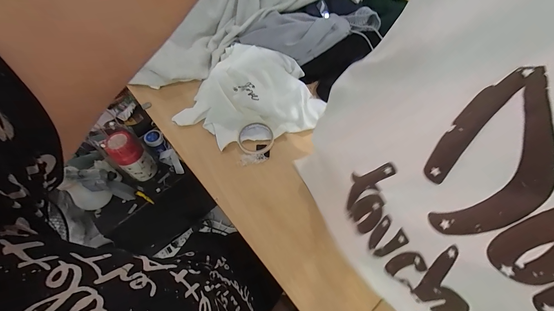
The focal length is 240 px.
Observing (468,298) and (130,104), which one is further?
(130,104)

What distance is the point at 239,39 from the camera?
2.263 feet

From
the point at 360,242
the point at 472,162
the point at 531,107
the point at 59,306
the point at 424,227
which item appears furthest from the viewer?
the point at 360,242

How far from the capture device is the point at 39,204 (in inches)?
6.27

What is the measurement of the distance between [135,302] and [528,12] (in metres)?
0.40

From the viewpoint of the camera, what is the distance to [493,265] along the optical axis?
219 mm

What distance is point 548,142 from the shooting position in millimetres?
192

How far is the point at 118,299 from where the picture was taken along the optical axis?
0.16 meters

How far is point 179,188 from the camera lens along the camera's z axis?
3.029 ft

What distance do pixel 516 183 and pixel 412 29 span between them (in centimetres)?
23.5

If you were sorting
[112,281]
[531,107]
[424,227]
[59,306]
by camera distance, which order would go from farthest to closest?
1. [424,227]
2. [531,107]
3. [112,281]
4. [59,306]

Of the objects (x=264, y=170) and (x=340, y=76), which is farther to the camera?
(x=264, y=170)

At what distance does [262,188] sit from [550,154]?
1.417 ft

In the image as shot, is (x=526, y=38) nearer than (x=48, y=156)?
No

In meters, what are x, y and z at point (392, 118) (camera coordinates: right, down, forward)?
(0.163, -0.052, 0.344)

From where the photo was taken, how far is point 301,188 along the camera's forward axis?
1.751 ft

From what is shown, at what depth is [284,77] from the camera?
625 millimetres

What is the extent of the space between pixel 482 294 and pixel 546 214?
3.80 inches

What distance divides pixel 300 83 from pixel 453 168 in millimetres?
441

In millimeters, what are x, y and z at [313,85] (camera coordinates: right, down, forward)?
(106, -200, 700)

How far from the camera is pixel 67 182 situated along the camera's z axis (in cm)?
72.7

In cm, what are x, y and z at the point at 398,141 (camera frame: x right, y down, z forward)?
(16.3, -1.9, 32.7)

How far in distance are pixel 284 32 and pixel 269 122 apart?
0.24 m
